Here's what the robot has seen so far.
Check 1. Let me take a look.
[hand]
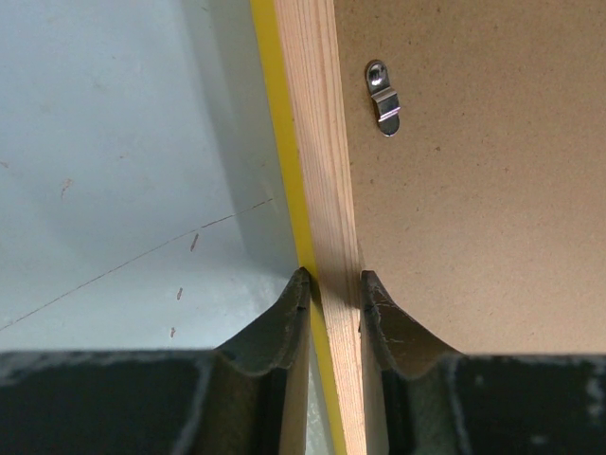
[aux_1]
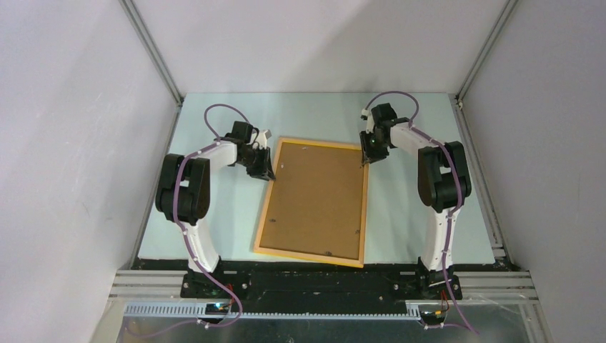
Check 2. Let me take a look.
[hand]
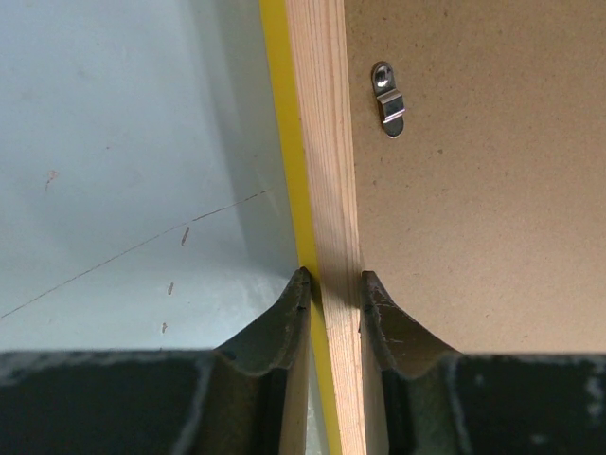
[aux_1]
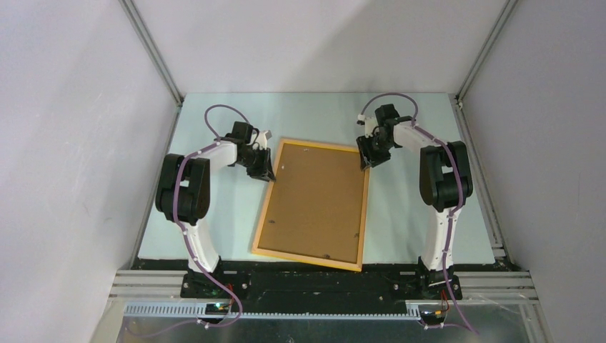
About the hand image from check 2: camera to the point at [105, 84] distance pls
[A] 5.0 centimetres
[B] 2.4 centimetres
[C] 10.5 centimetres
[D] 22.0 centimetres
[C]
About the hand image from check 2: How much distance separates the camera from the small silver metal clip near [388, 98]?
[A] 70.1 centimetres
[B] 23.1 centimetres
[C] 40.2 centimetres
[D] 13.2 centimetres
[D]
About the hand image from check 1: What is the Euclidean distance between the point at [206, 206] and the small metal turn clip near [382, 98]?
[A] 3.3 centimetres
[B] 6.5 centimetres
[B]
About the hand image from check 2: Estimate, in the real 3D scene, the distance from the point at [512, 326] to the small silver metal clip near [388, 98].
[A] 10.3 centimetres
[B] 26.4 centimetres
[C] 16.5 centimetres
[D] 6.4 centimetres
[C]
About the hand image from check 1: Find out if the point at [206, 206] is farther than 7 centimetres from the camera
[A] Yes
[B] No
[A]
